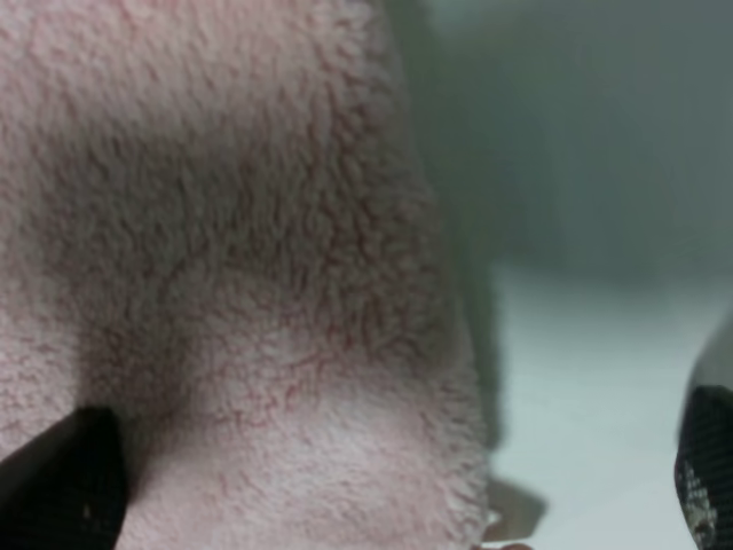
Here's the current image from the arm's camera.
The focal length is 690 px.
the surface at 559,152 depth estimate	10.0 cm
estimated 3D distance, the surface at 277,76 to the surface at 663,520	10.7 cm
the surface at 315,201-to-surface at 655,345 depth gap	2.0 cm
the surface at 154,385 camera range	11.0 cm
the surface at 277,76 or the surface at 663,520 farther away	the surface at 663,520
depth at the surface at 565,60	9.4 cm
